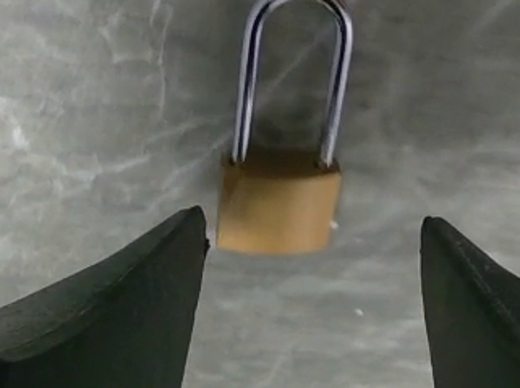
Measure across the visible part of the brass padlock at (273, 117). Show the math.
Actual size ≈ 2.6 cm
Endpoints: (237, 113), (338, 125)
Size in the image = √((338 − 237)² + (125 − 113)²) = 102 px
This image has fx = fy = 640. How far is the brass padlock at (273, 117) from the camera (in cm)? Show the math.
Depth = focal length × actual size / size in the image = 640 × 2.6 / 102 = 16.3 cm
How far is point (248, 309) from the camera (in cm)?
20.4
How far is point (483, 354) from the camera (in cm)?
8.6
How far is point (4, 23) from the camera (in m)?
0.13
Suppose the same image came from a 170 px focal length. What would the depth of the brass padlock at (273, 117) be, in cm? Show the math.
Depth = focal length × actual size / size in the image = 170 × 2.6 / 102 = 4.3 cm
